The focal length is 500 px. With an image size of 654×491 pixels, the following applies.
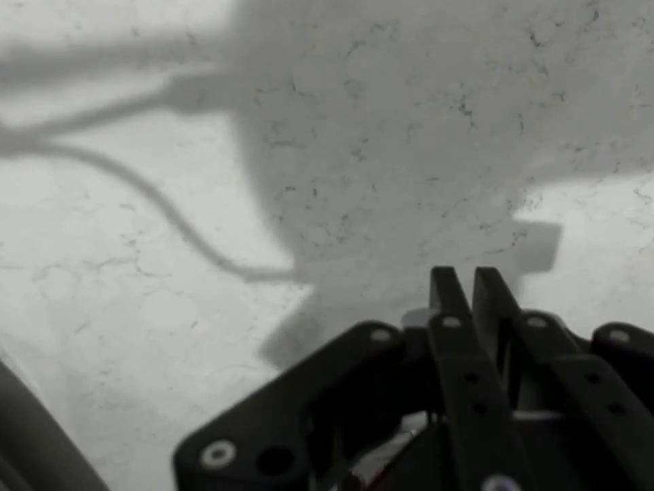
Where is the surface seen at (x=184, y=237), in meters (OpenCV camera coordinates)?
(-0.065, -0.004, 0.235)

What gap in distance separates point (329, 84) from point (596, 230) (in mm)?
166

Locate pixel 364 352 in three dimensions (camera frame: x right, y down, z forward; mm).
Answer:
(8, 24, 112)

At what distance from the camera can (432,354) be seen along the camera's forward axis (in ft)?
0.36

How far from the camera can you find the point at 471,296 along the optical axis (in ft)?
0.90

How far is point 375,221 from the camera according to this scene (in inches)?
9.50

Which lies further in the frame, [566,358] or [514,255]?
[514,255]

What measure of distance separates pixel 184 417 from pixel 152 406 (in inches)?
0.79

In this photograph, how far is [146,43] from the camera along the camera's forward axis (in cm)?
18.8

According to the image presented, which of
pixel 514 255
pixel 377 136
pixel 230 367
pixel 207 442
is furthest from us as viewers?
pixel 230 367

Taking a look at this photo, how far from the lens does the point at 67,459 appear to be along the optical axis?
0.31 metres

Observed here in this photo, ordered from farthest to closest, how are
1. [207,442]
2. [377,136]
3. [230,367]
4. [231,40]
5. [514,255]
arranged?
[230,367] → [514,255] → [377,136] → [231,40] → [207,442]

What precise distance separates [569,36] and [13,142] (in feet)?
0.74

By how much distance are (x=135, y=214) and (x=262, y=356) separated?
105mm

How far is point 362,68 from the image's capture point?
20.0 centimetres

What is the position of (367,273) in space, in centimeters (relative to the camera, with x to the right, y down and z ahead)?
(2.1, 1.5, 25.9)

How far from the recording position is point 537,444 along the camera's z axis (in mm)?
85

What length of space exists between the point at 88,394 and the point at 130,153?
5.79 inches

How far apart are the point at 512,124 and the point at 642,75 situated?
0.06 metres

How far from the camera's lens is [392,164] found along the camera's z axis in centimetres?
22.5

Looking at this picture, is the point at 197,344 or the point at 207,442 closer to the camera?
the point at 207,442

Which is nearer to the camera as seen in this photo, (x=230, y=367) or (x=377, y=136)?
(x=377, y=136)

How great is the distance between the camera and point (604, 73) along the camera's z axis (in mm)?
211
